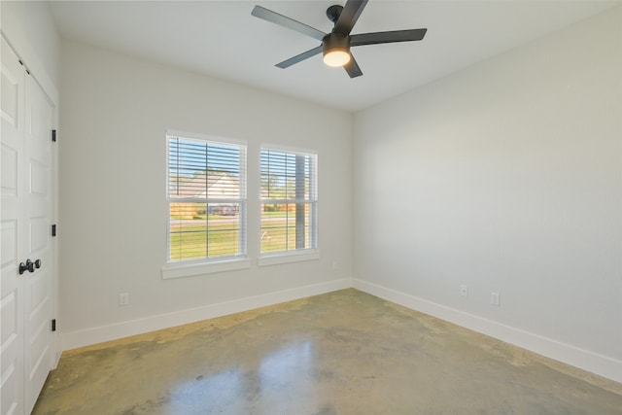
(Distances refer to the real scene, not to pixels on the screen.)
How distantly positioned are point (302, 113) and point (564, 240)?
325 cm

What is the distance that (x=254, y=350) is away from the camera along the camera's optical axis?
2.60m

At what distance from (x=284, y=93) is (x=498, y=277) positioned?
130 inches

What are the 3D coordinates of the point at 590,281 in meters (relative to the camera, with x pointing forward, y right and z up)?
(2.31, 2.25, -0.60)

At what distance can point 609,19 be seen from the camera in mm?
2201

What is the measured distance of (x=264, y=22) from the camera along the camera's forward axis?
2.36m

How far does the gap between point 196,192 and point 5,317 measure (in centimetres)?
201

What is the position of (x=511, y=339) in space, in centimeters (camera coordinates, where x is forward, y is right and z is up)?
(274, 192, -126)

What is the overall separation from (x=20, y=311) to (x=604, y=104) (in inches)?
167

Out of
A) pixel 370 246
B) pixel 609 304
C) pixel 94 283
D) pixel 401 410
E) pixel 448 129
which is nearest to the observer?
pixel 401 410

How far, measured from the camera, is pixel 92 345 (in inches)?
105

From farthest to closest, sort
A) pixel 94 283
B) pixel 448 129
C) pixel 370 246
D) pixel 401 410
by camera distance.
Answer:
pixel 370 246 → pixel 448 129 → pixel 94 283 → pixel 401 410

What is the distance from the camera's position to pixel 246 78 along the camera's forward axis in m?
3.36

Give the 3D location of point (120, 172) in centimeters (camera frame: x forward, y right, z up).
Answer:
(284, -190, 35)

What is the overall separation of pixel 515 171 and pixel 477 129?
60 centimetres

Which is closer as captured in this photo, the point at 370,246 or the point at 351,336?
the point at 351,336

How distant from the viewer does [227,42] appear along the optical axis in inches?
103

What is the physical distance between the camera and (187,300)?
3.19 meters

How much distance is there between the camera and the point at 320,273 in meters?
4.29

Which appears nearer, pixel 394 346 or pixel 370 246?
pixel 394 346

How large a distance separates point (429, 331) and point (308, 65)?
10.1ft

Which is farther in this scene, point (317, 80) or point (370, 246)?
point (370, 246)

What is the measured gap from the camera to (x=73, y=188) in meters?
2.63
